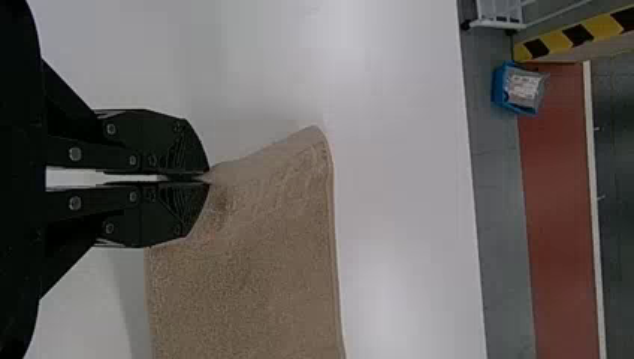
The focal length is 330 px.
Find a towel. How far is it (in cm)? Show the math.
Location: (254, 292)
Edge pixels: (145, 253), (333, 241)
Span in pixels = √((333 − 145)² + (253 − 241)²) = 188 px
Actual span ≈ 16.6 cm
Distance = focal length × actual span ÷ span in pixels = 330 × 16.6 ÷ 188 = 29.1 cm
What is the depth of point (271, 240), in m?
0.288
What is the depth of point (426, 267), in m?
0.392
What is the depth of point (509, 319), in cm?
187.3
